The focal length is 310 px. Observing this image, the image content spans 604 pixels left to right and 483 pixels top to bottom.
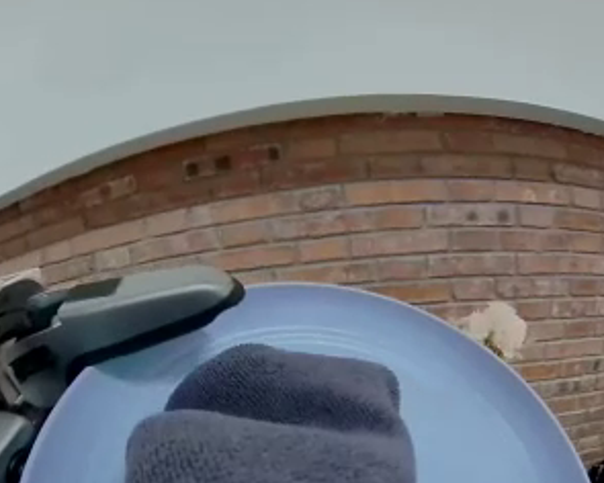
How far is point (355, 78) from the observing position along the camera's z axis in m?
0.631

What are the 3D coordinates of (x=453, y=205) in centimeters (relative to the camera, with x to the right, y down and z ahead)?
(36.7, -10.1, 77.1)

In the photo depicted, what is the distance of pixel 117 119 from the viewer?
621mm

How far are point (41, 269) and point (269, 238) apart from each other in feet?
2.344

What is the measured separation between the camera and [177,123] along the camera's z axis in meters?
0.625

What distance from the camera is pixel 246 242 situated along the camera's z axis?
77.1cm

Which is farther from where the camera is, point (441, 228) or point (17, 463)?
point (441, 228)

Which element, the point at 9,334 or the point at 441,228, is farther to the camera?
the point at 441,228

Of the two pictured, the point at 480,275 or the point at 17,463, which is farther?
the point at 480,275

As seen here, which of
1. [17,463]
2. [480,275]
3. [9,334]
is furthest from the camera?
[480,275]

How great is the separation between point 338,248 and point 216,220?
307 mm

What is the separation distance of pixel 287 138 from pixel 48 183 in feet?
2.055

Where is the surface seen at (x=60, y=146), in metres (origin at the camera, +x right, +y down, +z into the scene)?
(-0.533, -0.261, 0.620)

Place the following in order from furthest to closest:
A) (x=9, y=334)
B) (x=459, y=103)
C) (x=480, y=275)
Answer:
1. (x=480, y=275)
2. (x=459, y=103)
3. (x=9, y=334)

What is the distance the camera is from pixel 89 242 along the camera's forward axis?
0.776 metres

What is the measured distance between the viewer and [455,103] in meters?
0.681

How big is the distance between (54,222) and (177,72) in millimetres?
561

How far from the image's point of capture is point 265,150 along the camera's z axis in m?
0.775

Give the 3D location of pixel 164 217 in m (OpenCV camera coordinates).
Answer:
(-0.346, -0.075, 0.776)

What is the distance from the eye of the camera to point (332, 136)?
0.777 metres

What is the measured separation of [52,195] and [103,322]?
94.6 centimetres

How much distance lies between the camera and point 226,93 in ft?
2.050

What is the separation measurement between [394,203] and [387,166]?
8.8 centimetres
